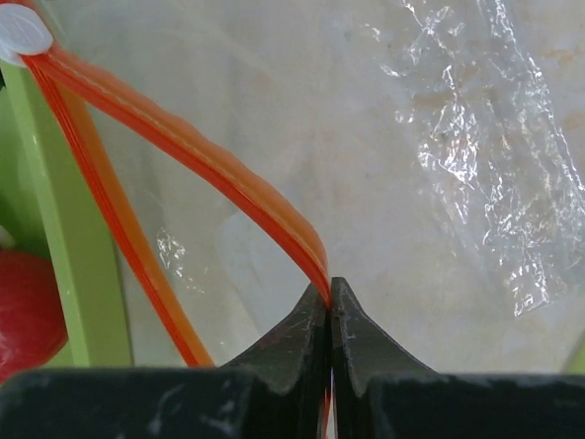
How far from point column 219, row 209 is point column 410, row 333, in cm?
They're about 15.3cm apart.

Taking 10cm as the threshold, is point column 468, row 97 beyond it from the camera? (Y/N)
Y.

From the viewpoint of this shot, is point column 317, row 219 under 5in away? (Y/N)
N.

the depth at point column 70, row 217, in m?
That's 0.224m.

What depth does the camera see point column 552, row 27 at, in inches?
9.2in.

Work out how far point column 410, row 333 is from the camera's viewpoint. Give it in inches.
That's 11.2in.

